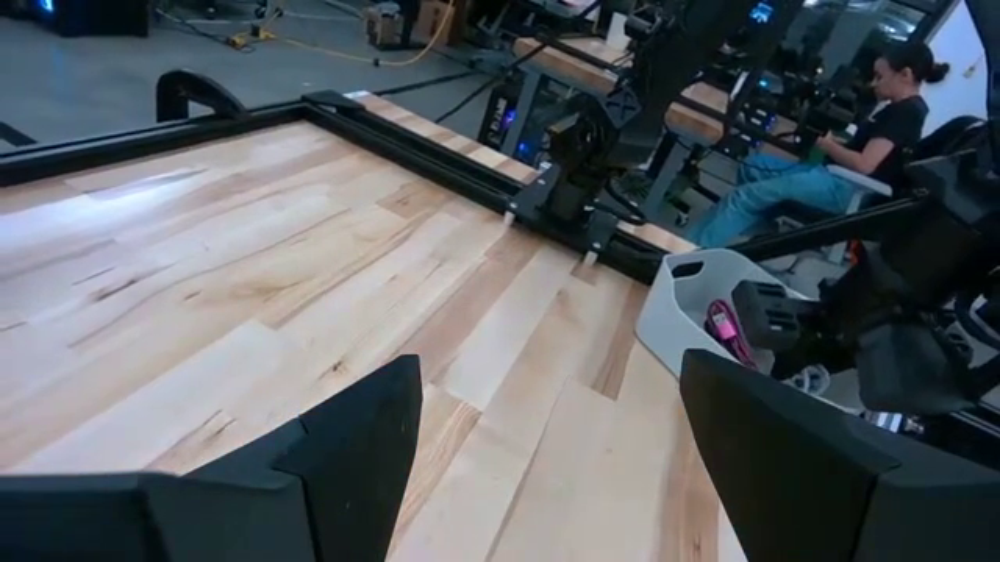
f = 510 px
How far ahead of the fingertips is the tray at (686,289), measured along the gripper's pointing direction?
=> Approx. 15.3 in
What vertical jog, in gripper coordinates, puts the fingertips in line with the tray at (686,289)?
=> Down: 4.9 in
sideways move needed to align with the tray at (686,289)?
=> Right: 6.9 in
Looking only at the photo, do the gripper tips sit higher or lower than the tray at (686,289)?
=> Lower
